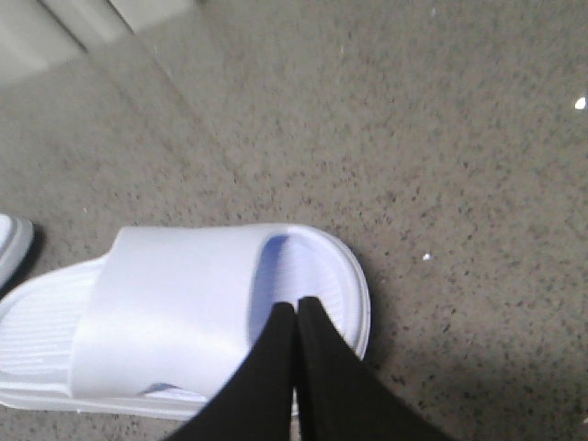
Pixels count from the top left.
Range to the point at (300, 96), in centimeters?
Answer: 33.7 cm
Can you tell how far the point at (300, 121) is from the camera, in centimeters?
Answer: 32.0 cm
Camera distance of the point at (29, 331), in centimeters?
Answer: 26.5 cm
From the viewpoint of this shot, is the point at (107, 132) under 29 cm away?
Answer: nope
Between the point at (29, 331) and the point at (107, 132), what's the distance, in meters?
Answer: 0.211 m
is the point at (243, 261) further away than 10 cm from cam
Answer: yep
